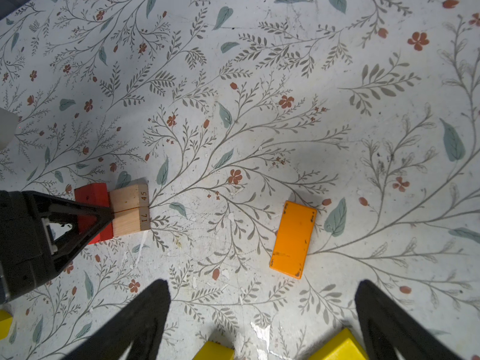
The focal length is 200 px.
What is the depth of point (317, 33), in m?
0.210
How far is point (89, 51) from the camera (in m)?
0.297
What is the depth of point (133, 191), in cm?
22.5
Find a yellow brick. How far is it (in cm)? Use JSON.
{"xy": [212, 348], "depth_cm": 18.9}
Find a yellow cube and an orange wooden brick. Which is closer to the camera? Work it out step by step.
Yellow cube: at (342, 348), depth ≈ 15.6 cm
Orange wooden brick: at (298, 218), depth ≈ 17.8 cm
Comparison: 15.6 < 17.8
Closer to the camera: yellow cube
